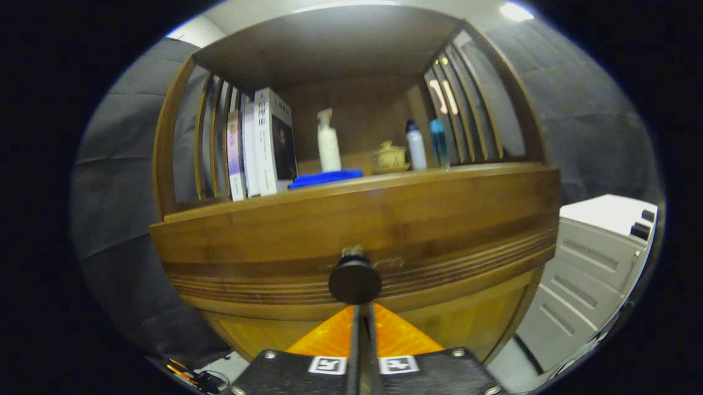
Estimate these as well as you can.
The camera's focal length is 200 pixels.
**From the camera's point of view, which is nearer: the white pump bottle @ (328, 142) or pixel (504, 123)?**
Pixel (504, 123).

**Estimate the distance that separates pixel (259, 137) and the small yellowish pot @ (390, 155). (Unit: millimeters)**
267mm.

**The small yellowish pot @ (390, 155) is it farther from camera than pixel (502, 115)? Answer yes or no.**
Yes.

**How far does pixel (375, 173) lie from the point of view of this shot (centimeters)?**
43.7cm.

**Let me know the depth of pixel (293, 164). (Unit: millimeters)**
492mm.

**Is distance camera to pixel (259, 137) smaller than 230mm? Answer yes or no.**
No.

